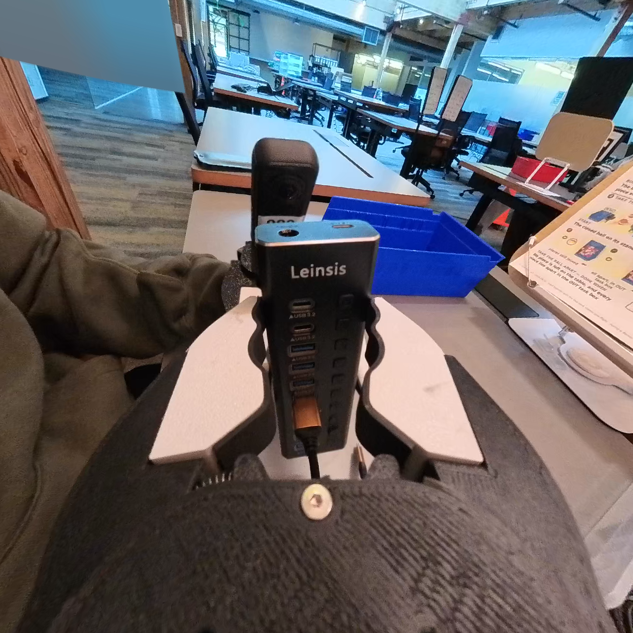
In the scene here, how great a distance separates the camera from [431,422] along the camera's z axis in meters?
0.069

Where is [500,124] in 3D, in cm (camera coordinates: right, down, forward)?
(250.8, -261.1, 361.1)

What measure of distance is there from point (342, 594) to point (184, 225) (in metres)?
2.290

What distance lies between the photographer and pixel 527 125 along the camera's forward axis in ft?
15.381

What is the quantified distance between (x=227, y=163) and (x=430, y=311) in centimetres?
64.9

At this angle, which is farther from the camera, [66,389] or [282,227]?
[66,389]

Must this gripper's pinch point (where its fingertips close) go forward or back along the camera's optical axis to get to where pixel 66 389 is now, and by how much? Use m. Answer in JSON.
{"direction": "forward", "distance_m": 0.106}

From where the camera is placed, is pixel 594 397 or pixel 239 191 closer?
pixel 594 397

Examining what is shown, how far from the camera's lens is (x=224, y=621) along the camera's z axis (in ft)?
0.123

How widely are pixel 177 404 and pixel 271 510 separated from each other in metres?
0.040

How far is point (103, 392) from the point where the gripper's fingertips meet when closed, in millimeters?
248

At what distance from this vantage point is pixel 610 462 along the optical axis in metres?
0.325

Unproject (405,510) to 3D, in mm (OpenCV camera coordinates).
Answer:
(16, 36, 49)

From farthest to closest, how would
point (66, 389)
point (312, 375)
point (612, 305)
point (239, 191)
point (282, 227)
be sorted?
point (239, 191) > point (612, 305) > point (66, 389) > point (312, 375) > point (282, 227)

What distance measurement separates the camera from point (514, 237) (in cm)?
206.5

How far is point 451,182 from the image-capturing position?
485.9 centimetres

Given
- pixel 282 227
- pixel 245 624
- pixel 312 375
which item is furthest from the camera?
pixel 312 375

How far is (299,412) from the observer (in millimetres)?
146

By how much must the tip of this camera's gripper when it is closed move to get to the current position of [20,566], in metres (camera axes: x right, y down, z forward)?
(-0.171, 0.152, 0.009)

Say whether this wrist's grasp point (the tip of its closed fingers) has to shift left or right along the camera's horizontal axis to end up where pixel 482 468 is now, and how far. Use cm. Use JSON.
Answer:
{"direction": "right", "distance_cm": 3.7}

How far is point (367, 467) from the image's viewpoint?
0.873 feet

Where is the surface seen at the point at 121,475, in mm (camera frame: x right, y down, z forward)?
(-42, 34, 58)

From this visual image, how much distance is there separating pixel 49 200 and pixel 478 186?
2.417 metres

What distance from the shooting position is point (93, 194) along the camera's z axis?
207.6cm

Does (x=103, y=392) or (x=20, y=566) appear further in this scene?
(x=103, y=392)

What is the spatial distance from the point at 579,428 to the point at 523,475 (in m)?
0.444

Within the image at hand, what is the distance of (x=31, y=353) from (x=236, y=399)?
24.7cm
